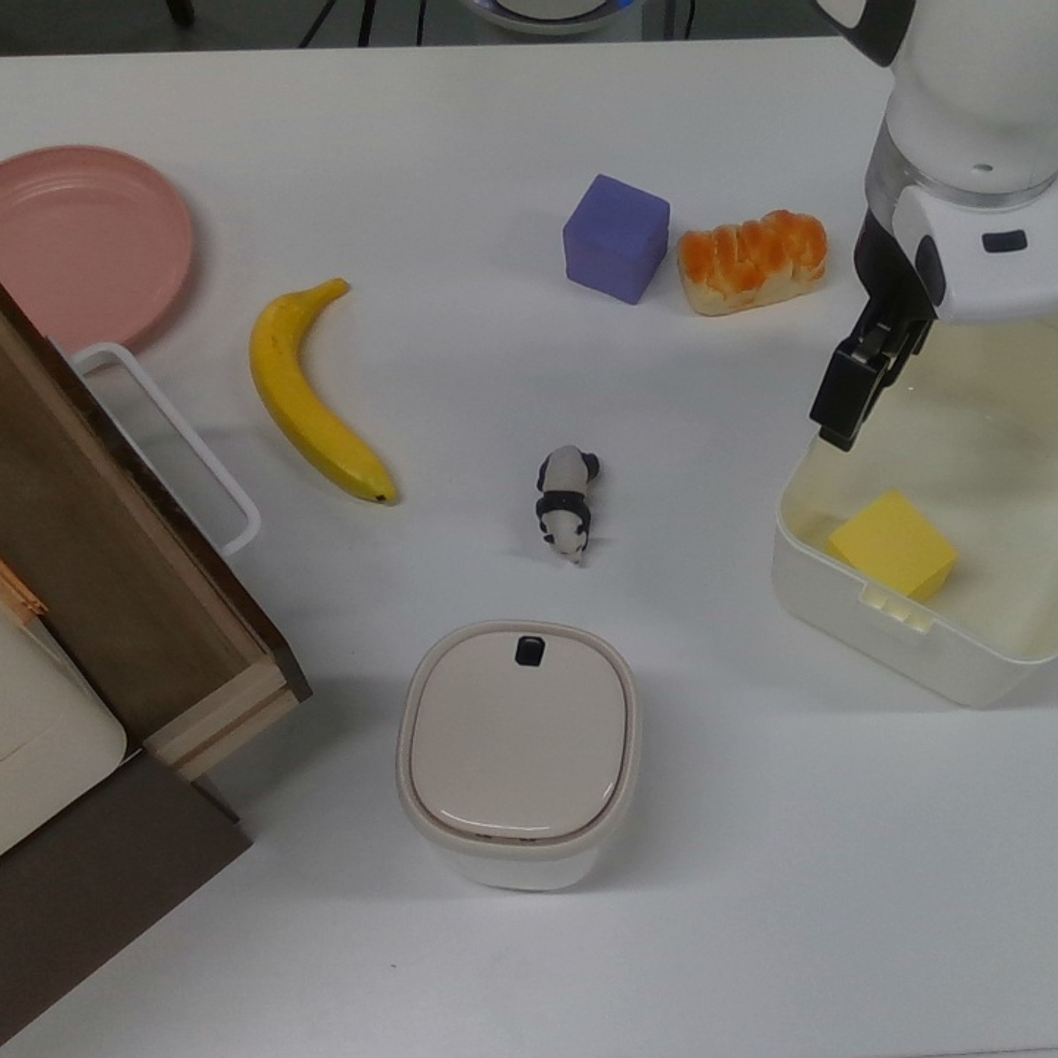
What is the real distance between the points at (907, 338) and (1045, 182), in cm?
13.3
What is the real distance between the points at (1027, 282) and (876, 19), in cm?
13.8
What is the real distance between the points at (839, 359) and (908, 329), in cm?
5.2
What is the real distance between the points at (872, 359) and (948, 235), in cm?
10.1
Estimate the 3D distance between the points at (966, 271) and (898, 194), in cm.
5.5
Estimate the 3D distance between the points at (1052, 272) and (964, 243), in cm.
4.4
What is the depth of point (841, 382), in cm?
71.7
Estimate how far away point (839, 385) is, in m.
0.71
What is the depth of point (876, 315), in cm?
70.8
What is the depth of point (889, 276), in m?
0.68
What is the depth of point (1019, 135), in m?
0.58
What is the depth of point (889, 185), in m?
0.63
